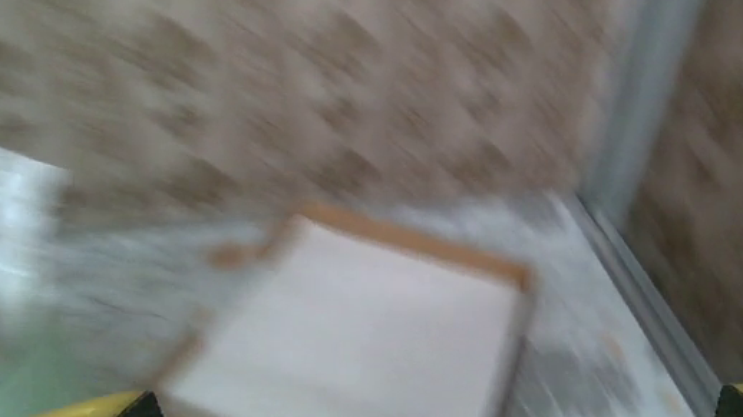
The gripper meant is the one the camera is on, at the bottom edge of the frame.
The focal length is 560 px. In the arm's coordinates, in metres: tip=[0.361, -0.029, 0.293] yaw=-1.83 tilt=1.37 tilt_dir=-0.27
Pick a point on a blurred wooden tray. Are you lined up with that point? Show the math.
Blurred wooden tray: at (359, 360)
Where the gripper would land if lowered straight down: below the picture
Offset right in the picture ~ -0.040 m
Offset up in the picture ~ 0.188 m
Picture right, in the arm's axes = (cos(yaw), sin(yaw)) = (cos(-1.83), sin(-1.83)) = (-0.256, -0.967)
Picture up, in the arm's axes = (-sin(yaw), cos(yaw)) = (0.967, -0.256)
Move = offset right * picture right + offset up * picture up = -0.040 * (-0.256, -0.967) + 0.188 * (0.967, -0.256) = (0.192, -0.009) m
Goal = tip + move = (0.361, -0.029) + (0.192, -0.009) = (0.553, -0.038) m
Distance to move = sqrt(0.192**2 + (-0.009)**2) = 0.192 m
Lined up (within 0.02 m)? 0.192 >= 0.02, so no
